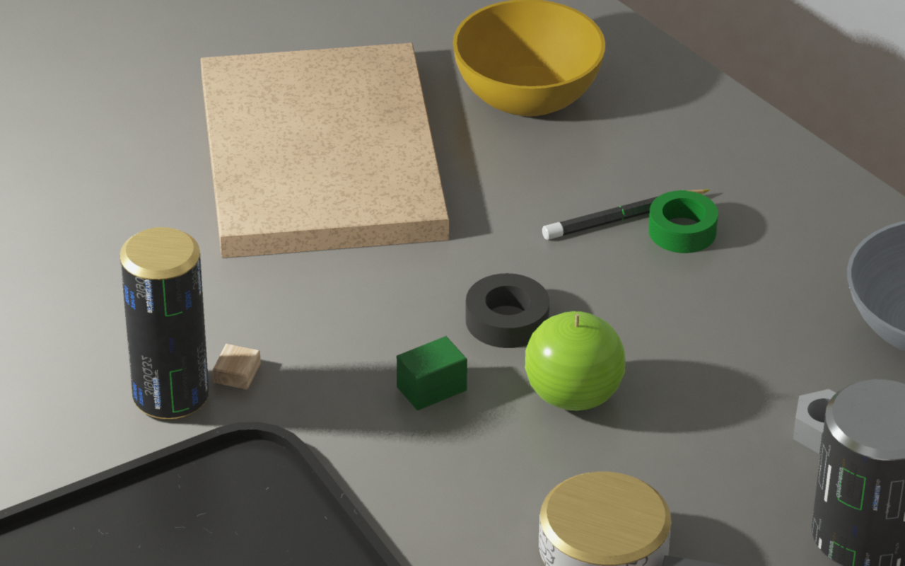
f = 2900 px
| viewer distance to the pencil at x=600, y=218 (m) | 2.15 |
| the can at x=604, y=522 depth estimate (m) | 1.87 |
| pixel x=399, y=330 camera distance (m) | 2.07 |
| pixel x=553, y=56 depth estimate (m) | 2.30 |
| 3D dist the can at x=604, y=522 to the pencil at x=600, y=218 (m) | 0.34 |
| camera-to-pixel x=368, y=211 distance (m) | 2.13 |
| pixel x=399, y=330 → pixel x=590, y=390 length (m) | 0.17 |
